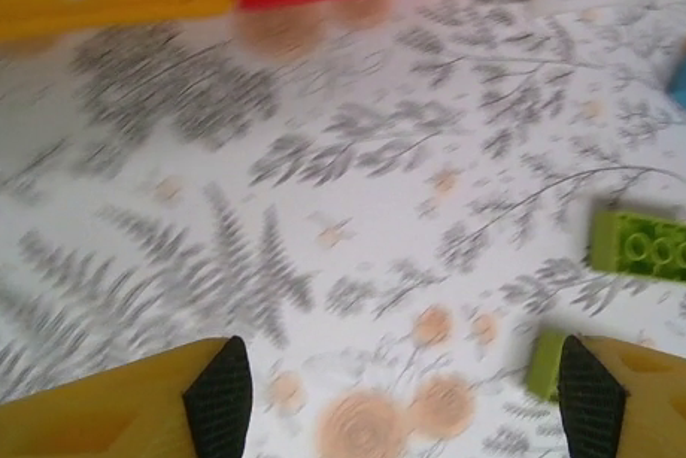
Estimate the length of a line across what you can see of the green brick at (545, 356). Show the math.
Real span ≈ 3.4 cm
Edges: (540, 400), (549, 329)
Apparent span = √((549 − 540)² + (400 − 329)²) = 72 px
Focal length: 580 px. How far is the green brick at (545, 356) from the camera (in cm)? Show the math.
Depth = focal length × real span ÷ apparent span = 580 × 3.4 ÷ 72 = 27.4 cm
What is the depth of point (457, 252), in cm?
28.5
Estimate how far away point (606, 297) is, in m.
0.309
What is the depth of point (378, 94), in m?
0.284
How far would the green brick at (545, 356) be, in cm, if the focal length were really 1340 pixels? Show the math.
Depth = focal length × real span ÷ apparent span = 1340 × 3.4 ÷ 72 = 63.3 cm
